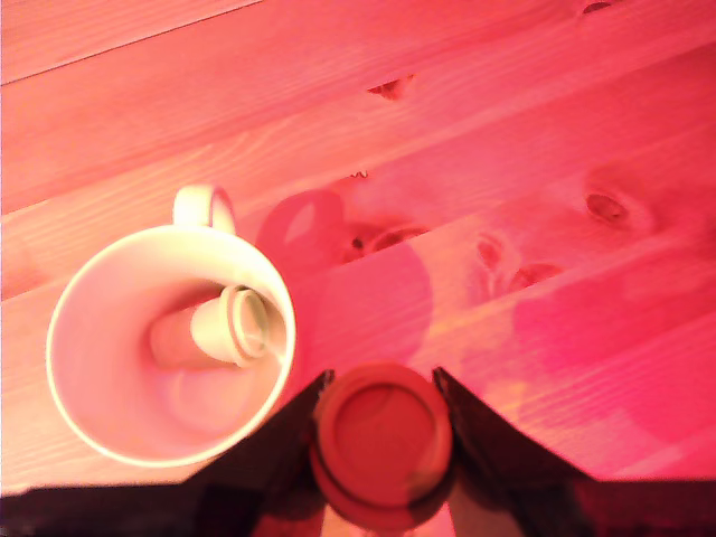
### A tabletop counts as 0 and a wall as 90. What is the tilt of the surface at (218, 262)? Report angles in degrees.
84°.

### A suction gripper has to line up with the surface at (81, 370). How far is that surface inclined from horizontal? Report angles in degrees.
84°.

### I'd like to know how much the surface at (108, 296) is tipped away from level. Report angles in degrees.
84°.

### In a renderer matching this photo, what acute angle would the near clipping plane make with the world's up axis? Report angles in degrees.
73°.

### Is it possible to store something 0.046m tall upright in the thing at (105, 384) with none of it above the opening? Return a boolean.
True

